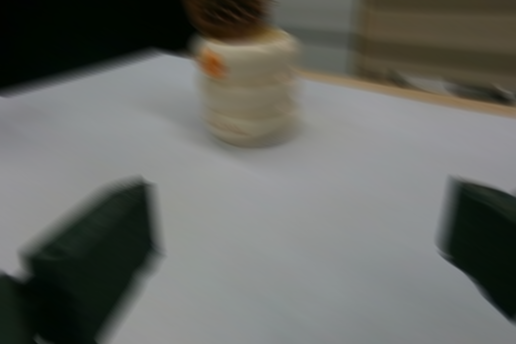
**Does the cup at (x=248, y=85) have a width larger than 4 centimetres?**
Yes

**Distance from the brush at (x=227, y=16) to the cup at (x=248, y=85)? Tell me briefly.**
Best guess: 7 centimetres.

